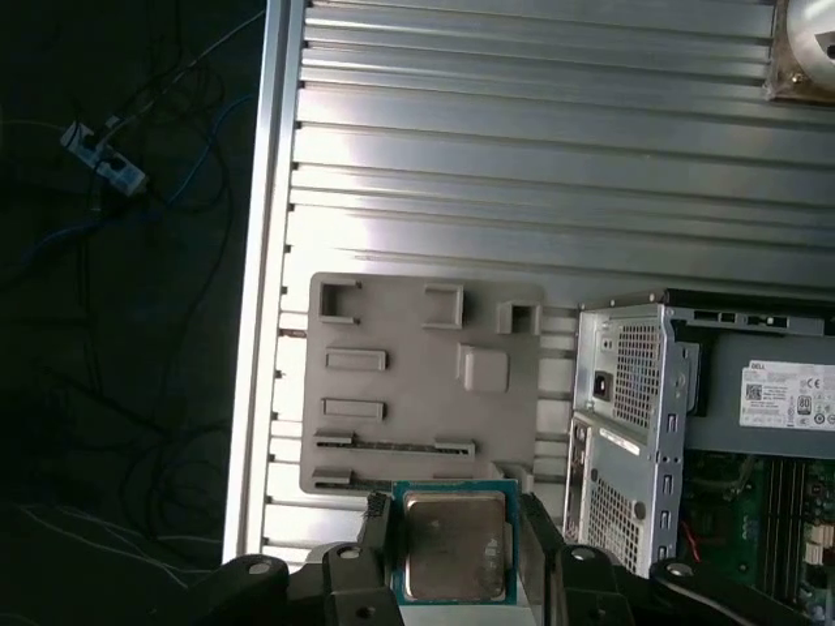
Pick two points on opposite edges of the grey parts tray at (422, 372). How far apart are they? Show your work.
True size ≈ 21.5 cm
Edges: (306, 382), (536, 393)
Apparent size = √((536 − 306)² + (393 − 382)²) = 230 px
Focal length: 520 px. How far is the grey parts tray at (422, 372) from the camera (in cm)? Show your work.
Depth = focal length × true size ÷ apparent size = 520 × 21.5 ÷ 230 = 48.6 cm
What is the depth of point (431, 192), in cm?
49.4
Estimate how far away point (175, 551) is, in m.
1.32
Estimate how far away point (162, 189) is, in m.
1.33
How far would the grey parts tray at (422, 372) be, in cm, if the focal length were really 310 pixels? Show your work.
Depth = focal length × true size ÷ apparent size = 310 × 21.5 ÷ 230 = 29.0 cm
